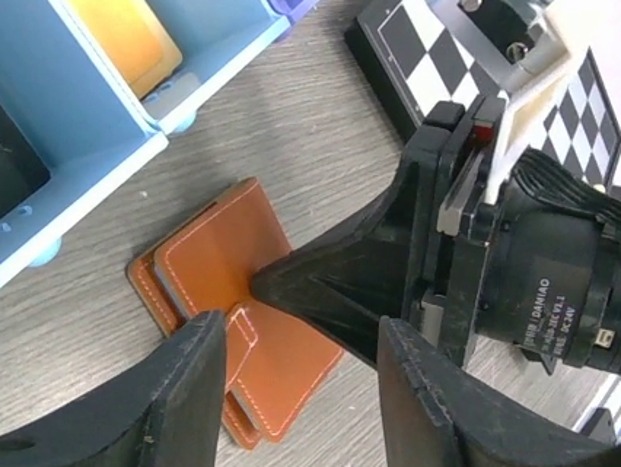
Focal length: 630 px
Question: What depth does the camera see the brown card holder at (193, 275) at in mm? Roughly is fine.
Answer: 269 mm.

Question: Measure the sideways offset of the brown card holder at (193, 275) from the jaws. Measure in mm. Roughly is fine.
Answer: Left by 47 mm.

